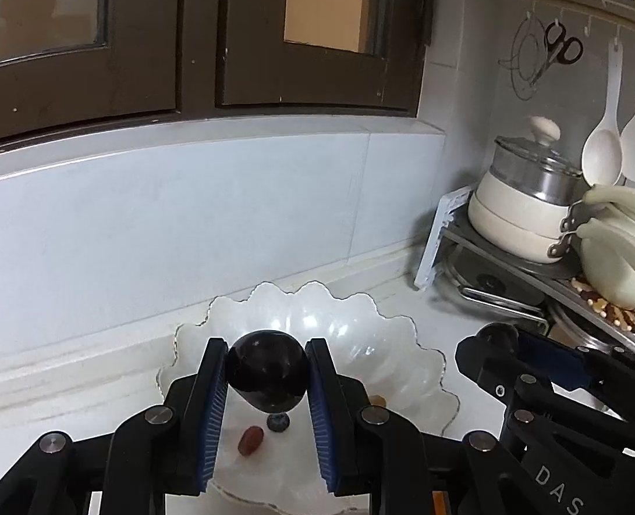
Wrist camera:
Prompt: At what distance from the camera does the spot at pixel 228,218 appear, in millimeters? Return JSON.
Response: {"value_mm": 361}

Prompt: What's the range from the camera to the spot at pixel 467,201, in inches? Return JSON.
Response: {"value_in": 22}

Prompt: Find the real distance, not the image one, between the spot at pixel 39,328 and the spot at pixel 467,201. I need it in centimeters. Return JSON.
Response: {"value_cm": 61}

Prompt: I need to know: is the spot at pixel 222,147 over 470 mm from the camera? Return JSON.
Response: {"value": false}

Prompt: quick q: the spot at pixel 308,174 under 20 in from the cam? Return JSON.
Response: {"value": true}

